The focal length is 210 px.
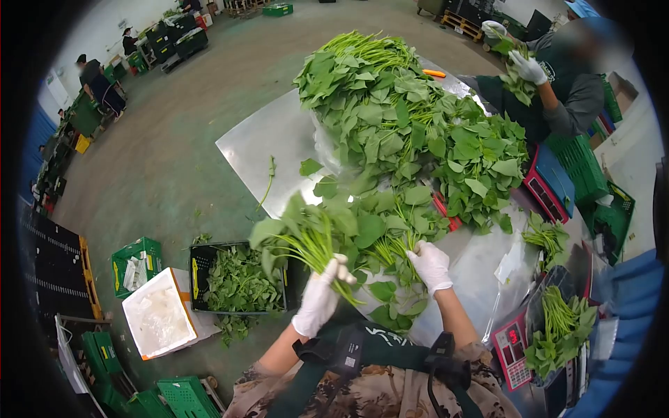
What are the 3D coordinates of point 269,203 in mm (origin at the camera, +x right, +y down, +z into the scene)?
(-206, -20, 562)

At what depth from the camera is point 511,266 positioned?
50.1 centimetres

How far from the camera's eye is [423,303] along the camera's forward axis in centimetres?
47.7

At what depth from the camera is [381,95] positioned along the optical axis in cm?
43.8

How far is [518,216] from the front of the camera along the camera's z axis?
573 mm

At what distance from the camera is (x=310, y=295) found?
0.336m

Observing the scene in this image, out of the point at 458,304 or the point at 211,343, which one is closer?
the point at 458,304

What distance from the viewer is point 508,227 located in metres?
0.558

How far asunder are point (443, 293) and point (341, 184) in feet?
1.239

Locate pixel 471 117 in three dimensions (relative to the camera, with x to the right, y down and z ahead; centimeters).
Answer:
(49.3, -36.1, 66.7)

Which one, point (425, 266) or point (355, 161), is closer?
point (425, 266)

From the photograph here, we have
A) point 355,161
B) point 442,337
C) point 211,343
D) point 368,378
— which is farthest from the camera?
point 211,343

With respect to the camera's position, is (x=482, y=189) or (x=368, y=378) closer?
(x=368, y=378)

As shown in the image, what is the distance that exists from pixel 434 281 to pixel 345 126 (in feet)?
1.289

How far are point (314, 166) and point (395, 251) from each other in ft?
1.055

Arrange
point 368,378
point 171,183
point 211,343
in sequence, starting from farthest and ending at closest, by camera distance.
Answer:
point 171,183 > point 211,343 > point 368,378

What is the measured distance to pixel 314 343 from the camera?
234 mm

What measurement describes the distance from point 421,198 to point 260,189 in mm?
444

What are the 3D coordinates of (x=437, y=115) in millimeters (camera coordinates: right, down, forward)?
(247, -253, 493)

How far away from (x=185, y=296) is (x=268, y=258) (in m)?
0.922

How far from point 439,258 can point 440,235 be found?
0.376 feet

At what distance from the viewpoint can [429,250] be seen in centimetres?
43.5

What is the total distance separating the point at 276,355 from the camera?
0.970ft
